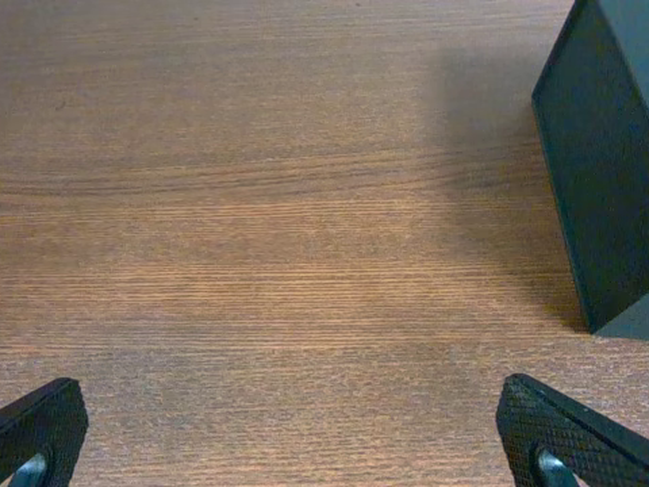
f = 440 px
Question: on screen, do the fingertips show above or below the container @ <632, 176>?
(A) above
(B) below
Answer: (B) below

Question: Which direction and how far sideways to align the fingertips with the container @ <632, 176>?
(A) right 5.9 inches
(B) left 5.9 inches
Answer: (A) right 5.9 inches

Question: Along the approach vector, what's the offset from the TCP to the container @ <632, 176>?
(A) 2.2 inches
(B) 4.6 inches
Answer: (B) 4.6 inches

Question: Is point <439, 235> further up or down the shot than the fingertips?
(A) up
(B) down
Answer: (A) up

